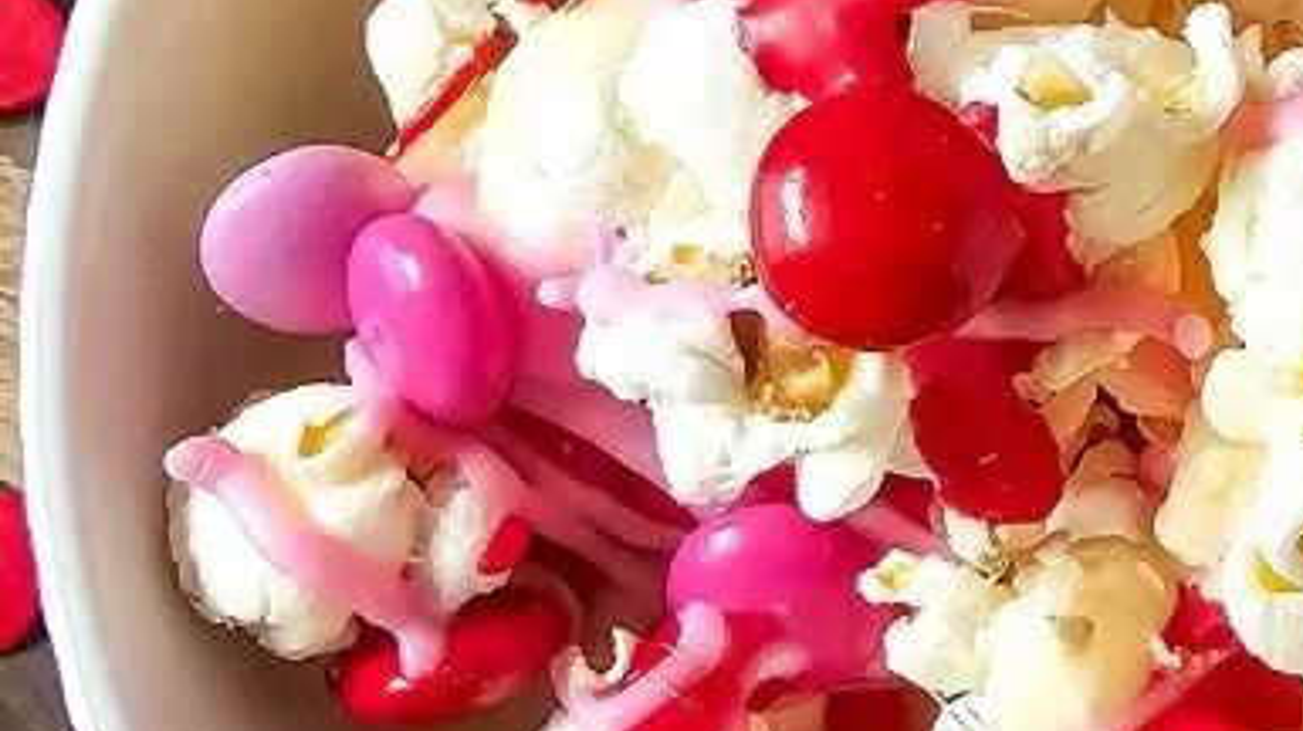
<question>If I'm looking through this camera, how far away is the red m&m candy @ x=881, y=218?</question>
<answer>9.9 inches</answer>
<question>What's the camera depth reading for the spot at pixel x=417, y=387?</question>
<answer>10.8 inches</answer>
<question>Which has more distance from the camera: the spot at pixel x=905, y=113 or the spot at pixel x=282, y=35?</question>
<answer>The spot at pixel x=282, y=35</answer>
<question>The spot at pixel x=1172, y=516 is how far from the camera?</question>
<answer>10.5 inches</answer>
